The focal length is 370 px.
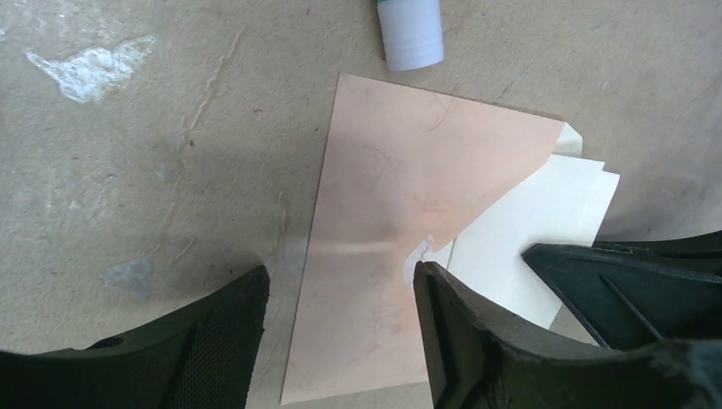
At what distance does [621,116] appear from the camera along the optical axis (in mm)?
191

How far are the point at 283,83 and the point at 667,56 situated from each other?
0.197 metres

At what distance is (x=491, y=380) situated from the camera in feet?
0.237

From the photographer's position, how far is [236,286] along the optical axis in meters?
0.114

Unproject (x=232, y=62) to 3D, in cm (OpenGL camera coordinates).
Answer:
(-4.3, 4.6, -11.6)

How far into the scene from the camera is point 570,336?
10.34 inches

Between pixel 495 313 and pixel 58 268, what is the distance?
0.140 meters

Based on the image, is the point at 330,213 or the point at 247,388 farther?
the point at 330,213

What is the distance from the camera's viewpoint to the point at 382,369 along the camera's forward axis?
20.1cm

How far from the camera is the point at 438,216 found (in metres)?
0.172

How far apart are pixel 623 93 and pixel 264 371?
226 millimetres

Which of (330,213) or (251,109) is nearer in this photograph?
(251,109)

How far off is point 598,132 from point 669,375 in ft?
0.618

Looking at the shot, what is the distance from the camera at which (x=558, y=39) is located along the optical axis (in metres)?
0.157

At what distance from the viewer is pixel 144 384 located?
63 mm

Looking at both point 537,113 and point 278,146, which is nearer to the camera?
point 278,146

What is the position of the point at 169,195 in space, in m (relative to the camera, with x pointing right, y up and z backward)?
(-0.068, 0.004, -0.125)
